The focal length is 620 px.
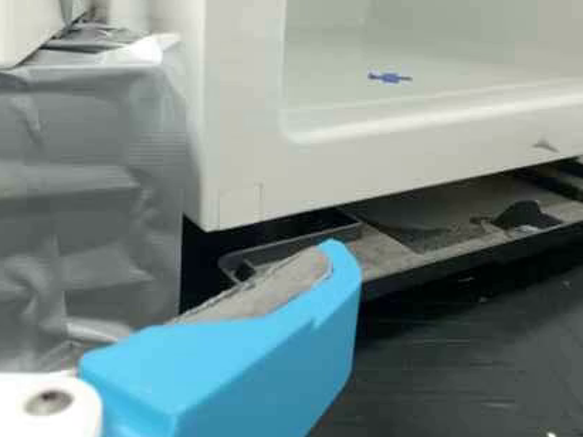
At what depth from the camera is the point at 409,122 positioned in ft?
0.897

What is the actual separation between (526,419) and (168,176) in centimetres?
14.4

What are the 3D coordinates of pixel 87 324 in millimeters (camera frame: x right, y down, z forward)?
(-71, 37, 214)

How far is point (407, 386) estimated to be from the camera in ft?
0.744

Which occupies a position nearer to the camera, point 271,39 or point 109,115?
point 109,115

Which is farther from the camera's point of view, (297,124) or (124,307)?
(297,124)

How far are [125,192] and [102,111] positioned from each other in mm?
28

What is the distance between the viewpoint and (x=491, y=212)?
0.307 meters

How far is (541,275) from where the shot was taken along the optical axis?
30.3 centimetres

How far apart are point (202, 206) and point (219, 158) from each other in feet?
0.064

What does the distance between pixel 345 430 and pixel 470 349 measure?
0.225 feet

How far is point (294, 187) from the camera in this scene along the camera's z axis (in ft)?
0.820

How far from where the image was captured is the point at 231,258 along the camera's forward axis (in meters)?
0.238

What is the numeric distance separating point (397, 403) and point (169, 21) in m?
0.158

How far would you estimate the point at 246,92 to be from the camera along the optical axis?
22.3cm

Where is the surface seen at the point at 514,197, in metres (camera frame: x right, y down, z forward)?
(0.113, -0.011, 0.326)

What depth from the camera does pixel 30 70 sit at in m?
0.175

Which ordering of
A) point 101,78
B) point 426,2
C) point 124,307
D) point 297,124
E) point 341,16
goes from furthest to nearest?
point 341,16
point 426,2
point 297,124
point 124,307
point 101,78

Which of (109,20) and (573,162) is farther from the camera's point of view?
(573,162)

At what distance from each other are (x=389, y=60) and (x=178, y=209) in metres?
0.239

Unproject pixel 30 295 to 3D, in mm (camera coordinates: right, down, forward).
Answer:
(-87, 26, 203)

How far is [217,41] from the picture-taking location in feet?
0.689

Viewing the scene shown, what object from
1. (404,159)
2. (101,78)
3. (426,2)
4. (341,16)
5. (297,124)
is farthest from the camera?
(341,16)
